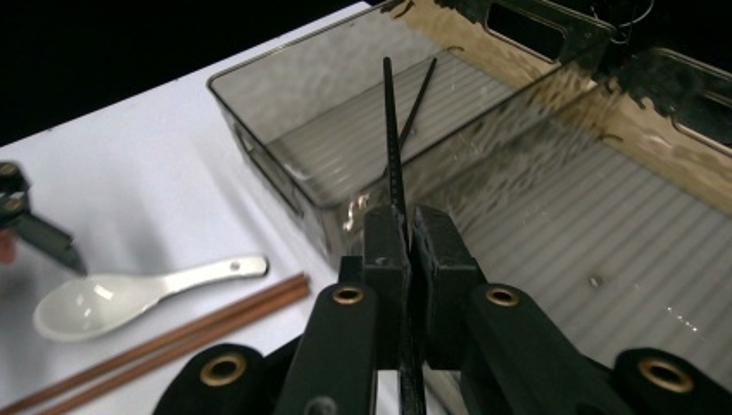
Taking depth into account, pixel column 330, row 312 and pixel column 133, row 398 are 8.4 inches apart.
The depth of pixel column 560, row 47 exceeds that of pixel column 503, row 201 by 1.9 inches.
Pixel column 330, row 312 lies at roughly 2.6 inches from the camera.
